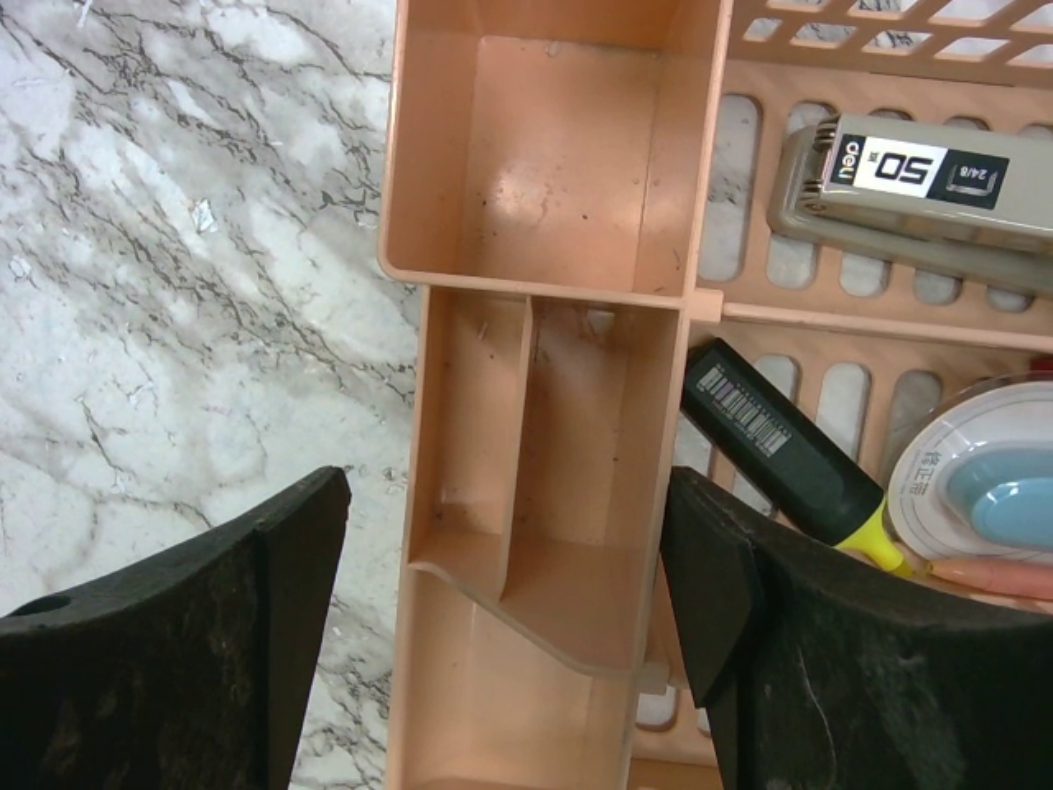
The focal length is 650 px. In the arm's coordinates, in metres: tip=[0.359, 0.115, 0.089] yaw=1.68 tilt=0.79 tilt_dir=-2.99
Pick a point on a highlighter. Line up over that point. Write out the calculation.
Highlighter: at (783, 453)
Going straight down, the gripper lands at: (504, 464)
Offset right in the picture: about 0.085 m
Offset up in the picture: about -0.004 m
Picture right, in the arm's axes = (cos(yaw), sin(yaw)) = (cos(1.68), sin(1.68)) = (-0.109, 0.994)
Picture up, in the arm's axes = (-sin(yaw), cos(yaw)) = (-0.994, -0.109)
Move = offset right * picture right + offset up * picture up = 0.085 * (-0.109, 0.994) + (-0.004) * (-0.994, -0.109) = (-0.005, 0.085) m
New position = tip + move = (0.359, 0.115) + (-0.005, 0.085) = (0.354, 0.200) m
Distance to move = sqrt((-0.005)^2 + 0.085^2) = 0.085 m
Lined up before moving (within 0.02 m)? 0.085 >= 0.02, so no
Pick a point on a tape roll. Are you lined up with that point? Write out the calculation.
Tape roll: at (988, 476)
Going straight down, the gripper lands at: (504, 464)
Offset right in the picture: about 0.141 m
Offset up in the picture: about -0.009 m
Picture right, in the arm's axes = (cos(yaw), sin(yaw)) = (cos(1.68), sin(1.68)) = (-0.109, 0.994)
Picture up, in the arm's axes = (-sin(yaw), cos(yaw)) = (-0.994, -0.109)
Move = offset right * picture right + offset up * picture up = 0.141 * (-0.109, 0.994) + (-0.009) * (-0.994, -0.109) = (-0.006, 0.141) m
New position = tip + move = (0.359, 0.115) + (-0.006, 0.141) = (0.353, 0.256) m
Distance to move = sqrt((-0.006)^2 + 0.141^2) = 0.141 m
Lined up (within 0.02 m)? 0.141 >= 0.02, so no
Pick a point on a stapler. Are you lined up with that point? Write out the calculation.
Stapler: at (920, 181)
Going straight down, the gripper lands at: (504, 464)
Offset right in the picture: about 0.108 m
Offset up in the picture: about 0.072 m
Picture right, in the arm's axes = (cos(yaw), sin(yaw)) = (cos(1.68), sin(1.68)) = (-0.109, 0.994)
Picture up, in the arm's axes = (-sin(yaw), cos(yaw)) = (-0.994, -0.109)
Move = offset right * picture right + offset up * picture up = 0.108 * (-0.109, 0.994) + 0.072 * (-0.994, -0.109) = (-0.083, 0.100) m
New position = tip + move = (0.359, 0.115) + (-0.083, 0.100) = (0.276, 0.215) m
Distance to move = sqrt((-0.083)^2 + 0.100^2) = 0.130 m
Lined up (within 0.02 m)? 0.130 >= 0.02, so no
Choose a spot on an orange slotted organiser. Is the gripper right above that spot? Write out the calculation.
Orange slotted organiser: at (560, 148)
Going straight down, the gripper lands at: (504, 464)
Offset right in the picture: about 0.016 m
Offset up in the picture: about 0.093 m
Picture right, in the arm's axes = (cos(yaw), sin(yaw)) = (cos(1.68), sin(1.68)) = (-0.109, 0.994)
Picture up, in the arm's axes = (-sin(yaw), cos(yaw)) = (-0.994, -0.109)
Move = offset right * picture right + offset up * picture up = 0.016 * (-0.109, 0.994) + 0.093 * (-0.994, -0.109) = (-0.094, 0.006) m
New position = tip + move = (0.359, 0.115) + (-0.094, 0.006) = (0.265, 0.121) m
Distance to move = sqrt((-0.094)^2 + 0.006^2) = 0.094 m
Lined up (within 0.02 m)? 0.094 >= 0.02, so no
